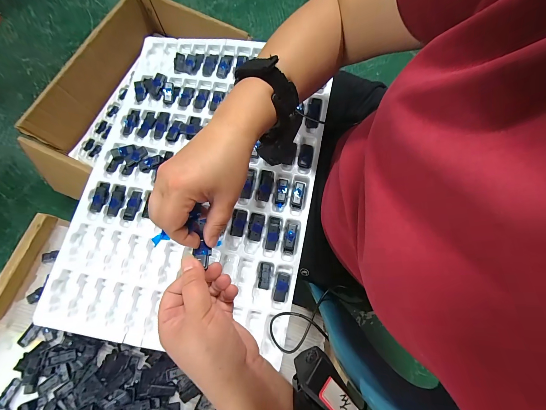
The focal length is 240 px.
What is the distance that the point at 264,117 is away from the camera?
221 millimetres

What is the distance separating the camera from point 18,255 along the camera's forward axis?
40.7 centimetres

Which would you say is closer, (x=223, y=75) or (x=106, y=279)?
(x=106, y=279)

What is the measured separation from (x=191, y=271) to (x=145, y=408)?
327 millimetres

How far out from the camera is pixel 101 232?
0.365 m

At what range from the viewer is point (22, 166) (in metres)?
0.880

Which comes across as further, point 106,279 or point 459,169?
point 106,279

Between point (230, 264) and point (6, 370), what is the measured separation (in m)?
0.413

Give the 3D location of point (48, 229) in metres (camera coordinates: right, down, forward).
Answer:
(-0.403, 0.044, 0.428)

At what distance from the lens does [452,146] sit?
16.2cm

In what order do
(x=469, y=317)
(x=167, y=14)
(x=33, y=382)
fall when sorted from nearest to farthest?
(x=469, y=317)
(x=33, y=382)
(x=167, y=14)

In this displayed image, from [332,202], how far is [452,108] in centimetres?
17.3

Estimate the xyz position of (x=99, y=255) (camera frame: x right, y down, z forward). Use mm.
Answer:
(-264, 76, 361)

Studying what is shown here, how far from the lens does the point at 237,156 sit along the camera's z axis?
0.209 metres

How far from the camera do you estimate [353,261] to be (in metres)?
0.274

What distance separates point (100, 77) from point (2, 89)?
0.552 metres

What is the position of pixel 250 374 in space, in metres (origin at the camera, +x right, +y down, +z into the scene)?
(-0.017, 0.128, 0.180)

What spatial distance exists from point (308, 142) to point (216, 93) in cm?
17.9

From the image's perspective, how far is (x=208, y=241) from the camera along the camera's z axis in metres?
0.227

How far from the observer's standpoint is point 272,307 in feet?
1.133

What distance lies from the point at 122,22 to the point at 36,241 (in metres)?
0.657

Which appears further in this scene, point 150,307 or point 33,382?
point 33,382

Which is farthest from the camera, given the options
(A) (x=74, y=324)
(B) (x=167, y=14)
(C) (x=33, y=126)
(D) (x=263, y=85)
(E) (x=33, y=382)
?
(B) (x=167, y=14)
